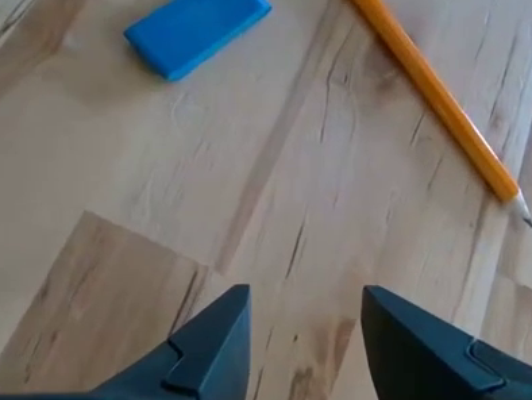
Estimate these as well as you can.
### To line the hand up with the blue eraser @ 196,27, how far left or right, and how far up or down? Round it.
3 centimeters left and 7 centimeters up, roughly.

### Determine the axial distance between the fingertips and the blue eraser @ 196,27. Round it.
Estimated 5 centimeters.

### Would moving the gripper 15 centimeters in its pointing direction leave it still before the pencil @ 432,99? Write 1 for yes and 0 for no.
0

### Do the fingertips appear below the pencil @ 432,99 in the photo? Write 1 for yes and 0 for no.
1.

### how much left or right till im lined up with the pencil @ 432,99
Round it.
My estimate is 5 centimeters right.

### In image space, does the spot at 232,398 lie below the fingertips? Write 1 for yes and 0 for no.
1.

